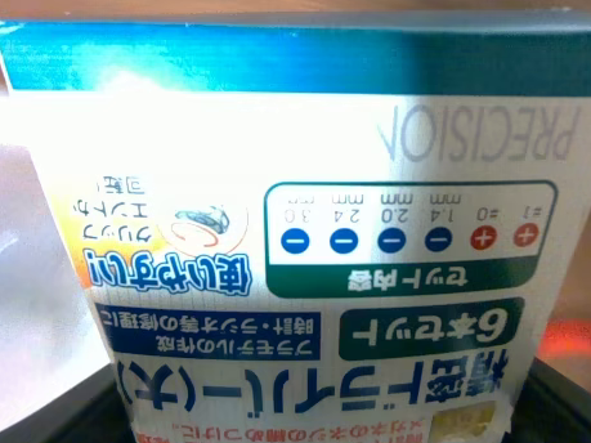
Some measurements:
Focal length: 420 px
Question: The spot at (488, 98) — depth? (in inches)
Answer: 1.9 inches

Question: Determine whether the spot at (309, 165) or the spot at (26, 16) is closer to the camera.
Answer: the spot at (309, 165)

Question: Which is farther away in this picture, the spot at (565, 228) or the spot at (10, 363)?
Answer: the spot at (10, 363)

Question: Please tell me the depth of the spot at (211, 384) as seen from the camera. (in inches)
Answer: 2.6 inches

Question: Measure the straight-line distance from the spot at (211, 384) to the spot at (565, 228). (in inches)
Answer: 2.2 inches

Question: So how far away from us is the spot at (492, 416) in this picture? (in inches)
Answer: 2.8 inches

